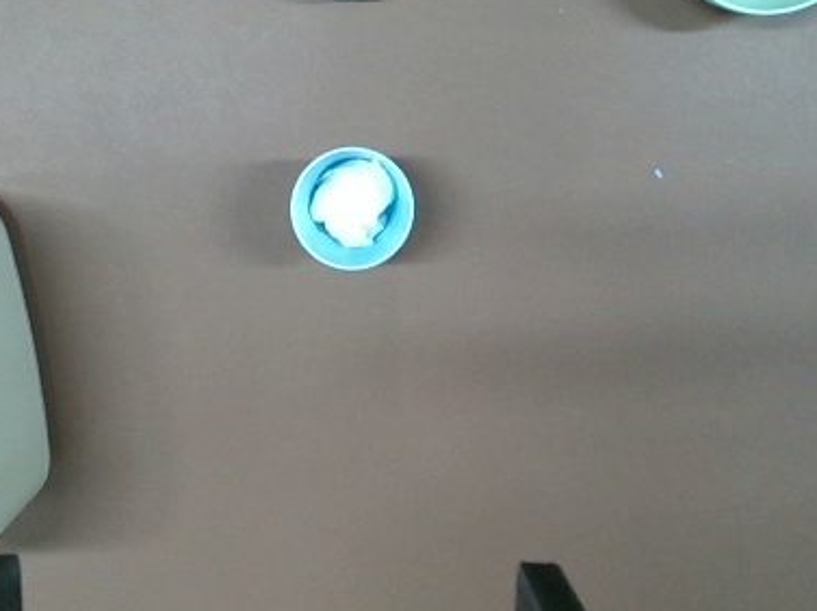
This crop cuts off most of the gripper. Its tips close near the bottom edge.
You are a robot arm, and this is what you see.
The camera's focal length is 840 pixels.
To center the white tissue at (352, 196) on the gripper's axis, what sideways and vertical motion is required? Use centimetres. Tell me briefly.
Move the gripper 2.9 centimetres right and 9.0 centimetres up.

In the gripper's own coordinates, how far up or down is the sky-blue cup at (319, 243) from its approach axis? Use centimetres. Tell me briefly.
Shift 5.9 centimetres up.

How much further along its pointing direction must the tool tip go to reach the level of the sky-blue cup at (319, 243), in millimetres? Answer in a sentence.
The forward offset of the sky-blue cup at (319, 243) from the gripper's fingertips along the tool axis is 397 millimetres.

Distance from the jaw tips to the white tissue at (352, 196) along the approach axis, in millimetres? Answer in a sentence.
Moving straight along its axis, the tool tip reaches the level of the white tissue at (352, 196) after 412 millimetres.

